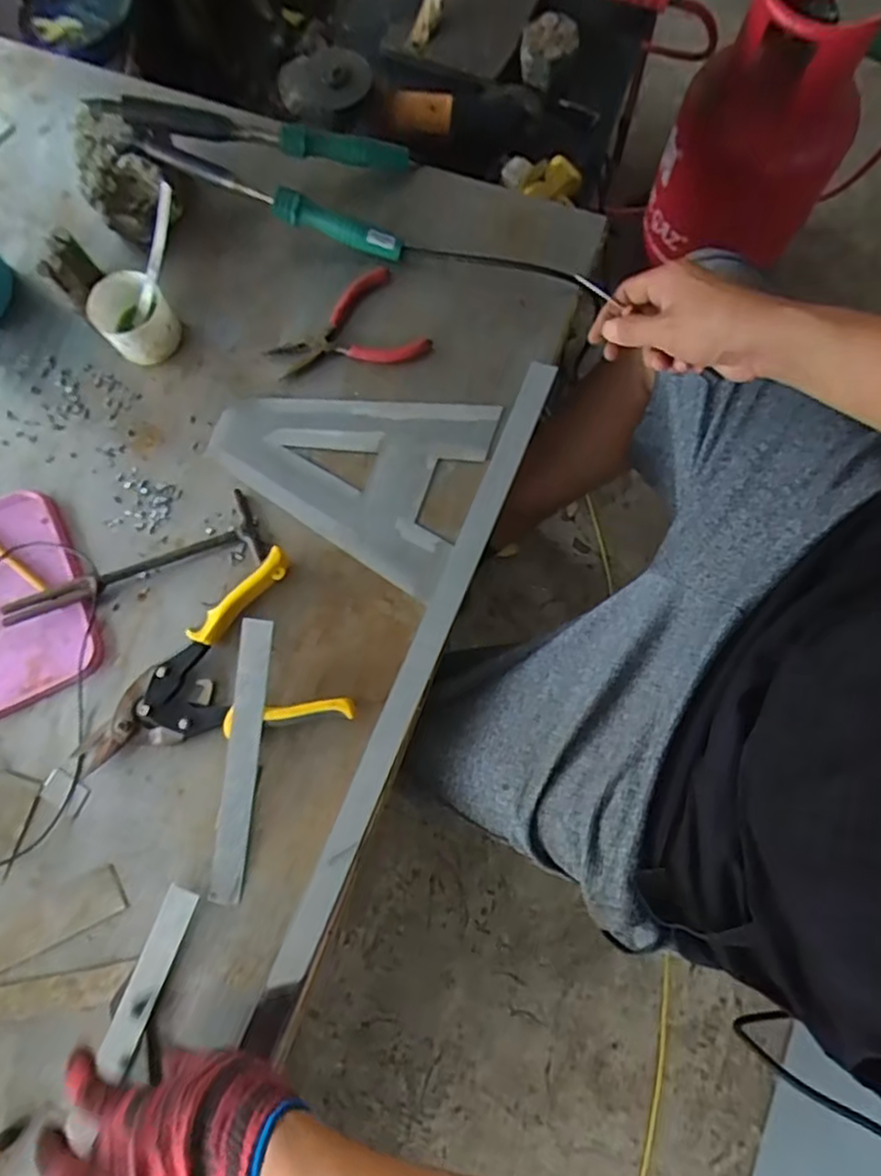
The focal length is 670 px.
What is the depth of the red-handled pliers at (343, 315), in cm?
63.5
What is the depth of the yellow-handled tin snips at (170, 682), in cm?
55.9
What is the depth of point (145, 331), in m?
0.589
